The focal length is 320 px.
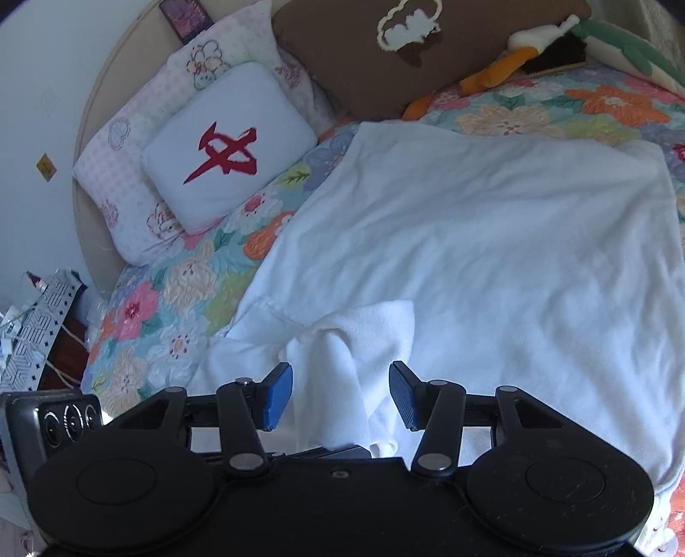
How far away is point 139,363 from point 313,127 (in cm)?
54.8

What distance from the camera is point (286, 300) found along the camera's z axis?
1.203 ft

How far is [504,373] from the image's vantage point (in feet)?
0.658

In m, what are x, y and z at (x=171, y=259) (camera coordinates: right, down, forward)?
(-0.354, -0.081, 0.606)

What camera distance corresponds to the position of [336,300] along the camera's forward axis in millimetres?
329

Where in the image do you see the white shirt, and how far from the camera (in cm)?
(492, 240), 27.5 cm

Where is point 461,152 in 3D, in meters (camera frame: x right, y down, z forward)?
(0.167, -0.198, 0.382)

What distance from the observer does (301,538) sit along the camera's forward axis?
0.039m

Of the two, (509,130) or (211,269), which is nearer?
(509,130)

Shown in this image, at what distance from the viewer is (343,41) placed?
43.5 cm

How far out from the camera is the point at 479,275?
261mm

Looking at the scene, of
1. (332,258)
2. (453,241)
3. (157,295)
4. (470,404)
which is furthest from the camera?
(157,295)

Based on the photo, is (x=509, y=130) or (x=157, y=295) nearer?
(x=509, y=130)

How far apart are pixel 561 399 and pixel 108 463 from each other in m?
0.231

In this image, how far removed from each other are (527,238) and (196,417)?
0.293 meters

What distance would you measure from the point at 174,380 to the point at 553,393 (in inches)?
16.58

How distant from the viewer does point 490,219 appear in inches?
11.18

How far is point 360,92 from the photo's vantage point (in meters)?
0.496

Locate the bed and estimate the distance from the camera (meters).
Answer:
(180, 291), 0.516 meters
